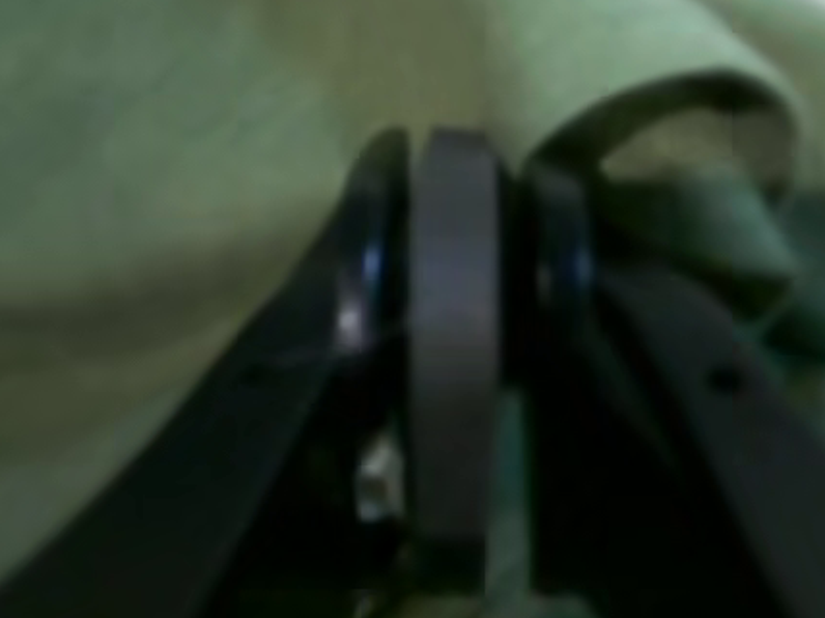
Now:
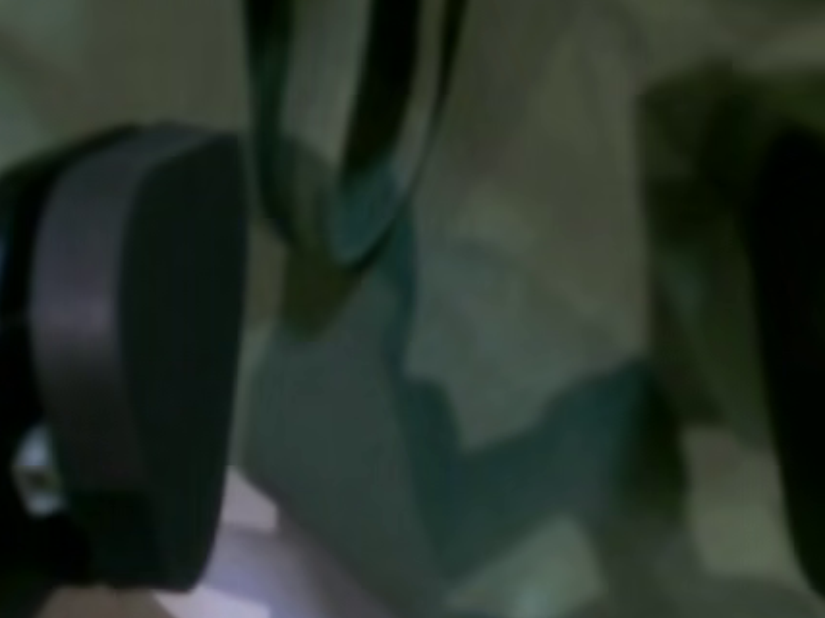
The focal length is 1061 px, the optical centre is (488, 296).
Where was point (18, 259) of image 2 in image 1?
moved
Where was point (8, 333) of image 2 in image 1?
on the gripper
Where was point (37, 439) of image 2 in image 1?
on the gripper
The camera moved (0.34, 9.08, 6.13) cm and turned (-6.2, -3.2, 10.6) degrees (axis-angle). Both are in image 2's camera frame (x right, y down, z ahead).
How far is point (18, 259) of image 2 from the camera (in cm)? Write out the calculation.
Same point in image 1: it moved, so can't triangulate
Depth ≈ 8.0 cm
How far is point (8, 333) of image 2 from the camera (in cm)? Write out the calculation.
Same point in image 1: it moves with the camera, so can't triangulate
Depth ≈ 7.8 cm
